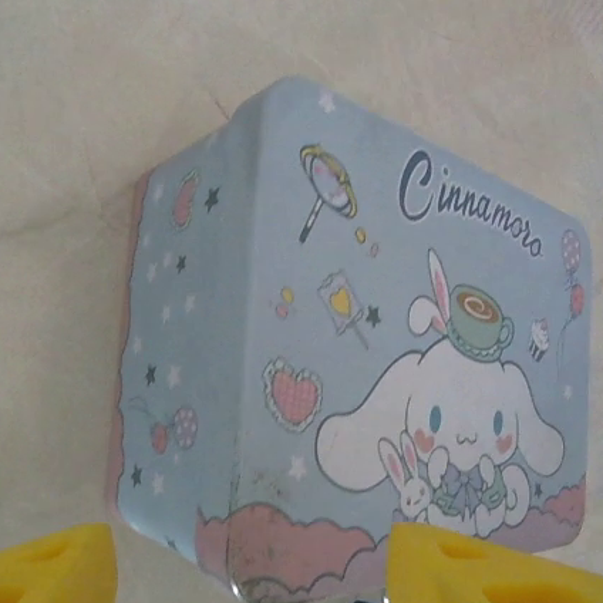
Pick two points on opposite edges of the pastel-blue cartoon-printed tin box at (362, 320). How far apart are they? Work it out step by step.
Actual size: about 12.4 cm
Edge pixels: (335, 594), (382, 118)
Apparent size = sqrt((382 - 335)^2 + (594 - 118)^2) = 478 px
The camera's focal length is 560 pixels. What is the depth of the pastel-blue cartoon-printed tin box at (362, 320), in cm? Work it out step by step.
Depth = focal length * actual size / apparent size = 560 * 12.4 / 478 = 14.5 cm
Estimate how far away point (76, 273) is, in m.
0.179
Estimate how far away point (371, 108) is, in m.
0.267
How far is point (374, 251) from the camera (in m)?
0.149
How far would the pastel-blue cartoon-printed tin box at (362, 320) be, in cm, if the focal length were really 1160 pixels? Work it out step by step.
Depth = focal length * actual size / apparent size = 1160 * 12.4 / 478 = 30.1 cm
